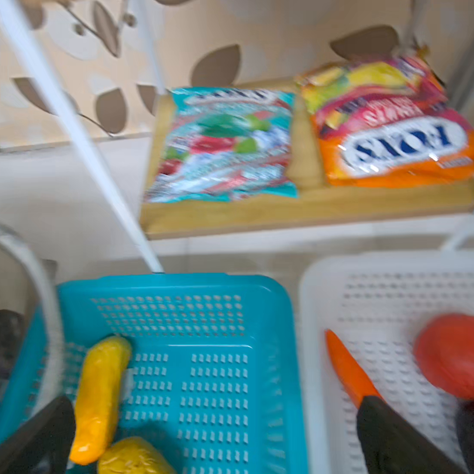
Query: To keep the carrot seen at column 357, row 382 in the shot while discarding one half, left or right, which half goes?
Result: Left.
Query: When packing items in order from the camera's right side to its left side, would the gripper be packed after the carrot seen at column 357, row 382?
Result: Yes.
